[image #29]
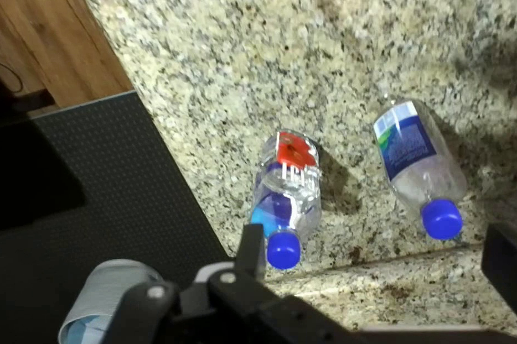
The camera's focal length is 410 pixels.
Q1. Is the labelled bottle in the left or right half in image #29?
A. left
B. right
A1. B. right

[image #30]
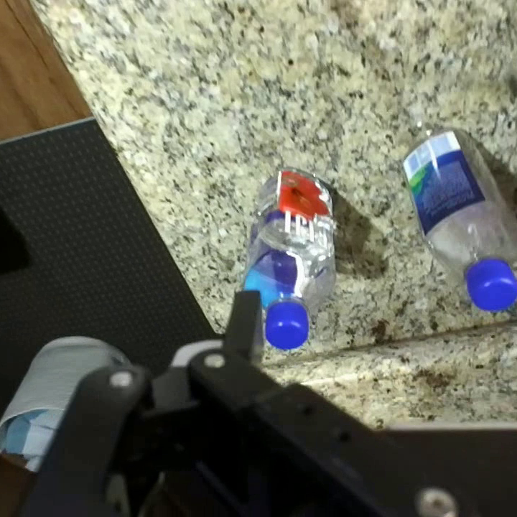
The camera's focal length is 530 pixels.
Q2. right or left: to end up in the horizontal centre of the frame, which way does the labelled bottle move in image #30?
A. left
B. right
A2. A. left

